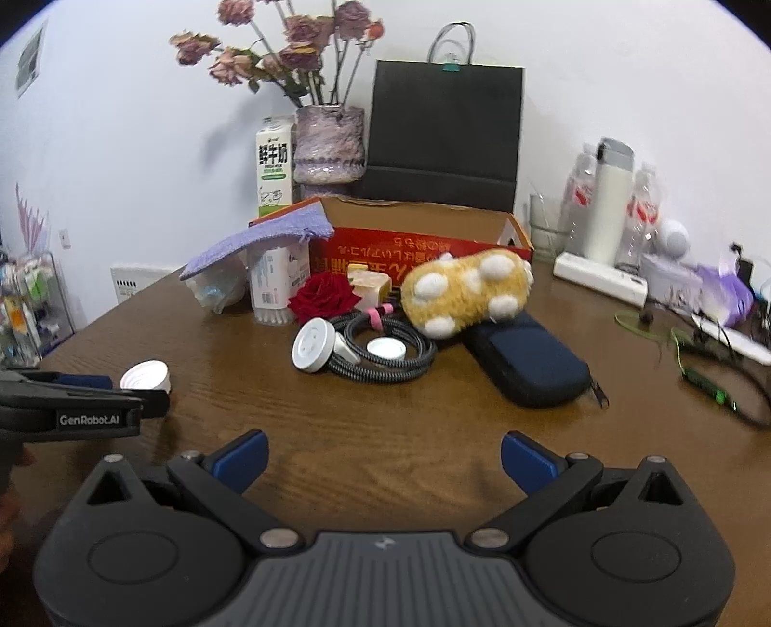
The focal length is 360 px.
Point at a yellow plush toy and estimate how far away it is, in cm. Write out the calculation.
Pixel: (448, 294)
Opposite edges: (404, 309), (531, 271)
Size in pixels = √((531 - 404)² + (309 - 271)²) = 133 px
Physical size ≈ 10.4 cm
Depth = focal length × physical size / size in pixels = 360 × 10.4 / 133 = 28.2 cm
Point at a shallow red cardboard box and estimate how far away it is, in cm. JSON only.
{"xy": [392, 238], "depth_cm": 36.8}
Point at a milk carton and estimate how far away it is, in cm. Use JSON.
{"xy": [277, 190], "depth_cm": 63.0}
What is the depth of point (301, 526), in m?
0.157
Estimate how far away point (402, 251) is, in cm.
37.3
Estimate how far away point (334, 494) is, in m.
0.176
